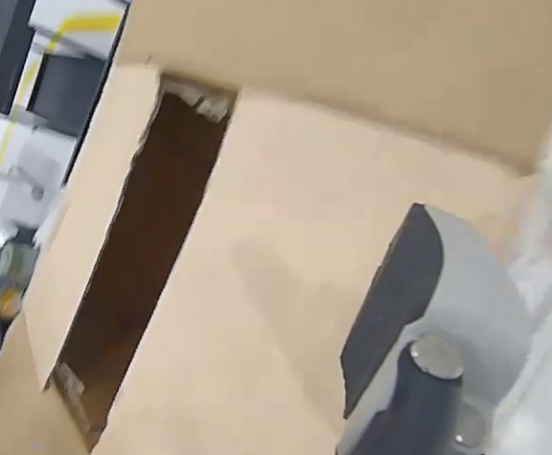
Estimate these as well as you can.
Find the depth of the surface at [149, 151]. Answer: 30.9 centimeters.
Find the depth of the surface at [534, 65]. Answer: 15.7 centimeters.
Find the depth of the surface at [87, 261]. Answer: 31.1 centimeters.
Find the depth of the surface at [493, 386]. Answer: 8.5 centimeters.
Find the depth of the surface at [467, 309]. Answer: 8.3 centimeters.
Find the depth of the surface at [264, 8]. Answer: 23.9 centimeters.
